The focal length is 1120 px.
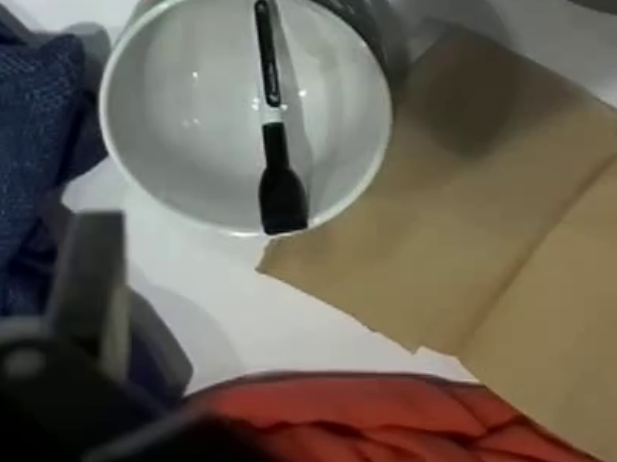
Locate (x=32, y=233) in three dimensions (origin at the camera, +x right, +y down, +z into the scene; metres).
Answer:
(-0.134, 0.001, 0.539)

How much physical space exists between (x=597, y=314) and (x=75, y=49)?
0.312 metres

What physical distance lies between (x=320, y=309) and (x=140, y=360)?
10.4 centimetres

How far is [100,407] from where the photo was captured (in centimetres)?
10.8

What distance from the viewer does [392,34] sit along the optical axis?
0.525m

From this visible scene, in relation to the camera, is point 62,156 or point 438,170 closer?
point 62,156

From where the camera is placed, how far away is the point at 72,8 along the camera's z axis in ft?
1.694

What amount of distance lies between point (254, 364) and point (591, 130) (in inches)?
9.12

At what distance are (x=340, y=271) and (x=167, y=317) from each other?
103mm

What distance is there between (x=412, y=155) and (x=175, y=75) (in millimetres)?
127

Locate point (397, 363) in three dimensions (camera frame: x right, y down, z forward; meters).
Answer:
(0.049, 0.073, 0.647)

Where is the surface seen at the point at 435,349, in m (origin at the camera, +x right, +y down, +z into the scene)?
(0.068, 0.064, 0.631)

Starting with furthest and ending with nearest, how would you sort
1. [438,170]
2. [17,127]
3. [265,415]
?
1. [265,415]
2. [438,170]
3. [17,127]

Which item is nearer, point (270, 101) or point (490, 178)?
point (270, 101)

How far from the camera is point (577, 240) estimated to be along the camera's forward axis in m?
0.589

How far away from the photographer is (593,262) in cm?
59.8

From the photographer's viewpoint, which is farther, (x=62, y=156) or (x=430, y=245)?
(x=430, y=245)

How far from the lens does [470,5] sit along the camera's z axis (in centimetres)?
51.7

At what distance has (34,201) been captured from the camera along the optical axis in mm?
500

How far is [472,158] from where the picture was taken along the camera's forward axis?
56.2cm

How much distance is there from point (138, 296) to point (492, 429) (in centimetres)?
21.1

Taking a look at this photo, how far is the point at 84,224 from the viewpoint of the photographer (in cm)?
14.9

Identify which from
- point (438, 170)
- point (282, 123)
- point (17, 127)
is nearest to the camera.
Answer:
point (17, 127)
